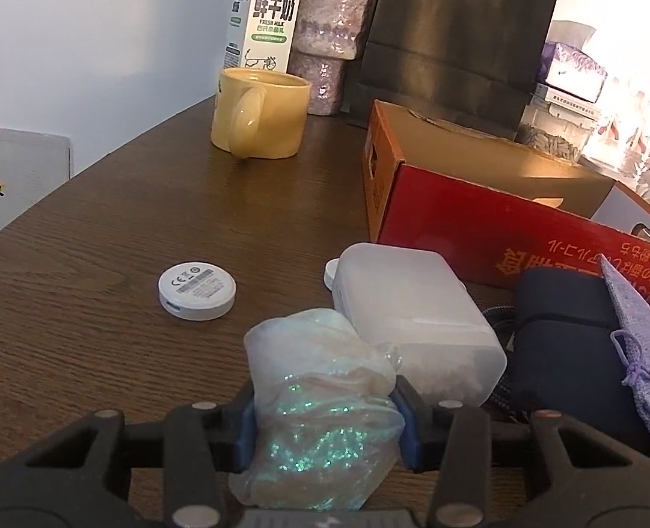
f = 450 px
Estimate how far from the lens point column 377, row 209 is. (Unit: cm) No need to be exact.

Roughly 32 centimeters.

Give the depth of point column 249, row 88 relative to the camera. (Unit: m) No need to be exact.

Roughly 0.39 meters.

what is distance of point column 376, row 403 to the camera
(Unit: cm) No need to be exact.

Roughly 12 centimeters.

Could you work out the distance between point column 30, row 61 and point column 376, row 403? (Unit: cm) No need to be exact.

Roughly 101 centimeters.

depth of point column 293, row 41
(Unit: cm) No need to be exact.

Roughly 59 centimeters.

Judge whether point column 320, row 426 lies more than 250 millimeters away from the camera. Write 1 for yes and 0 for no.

0

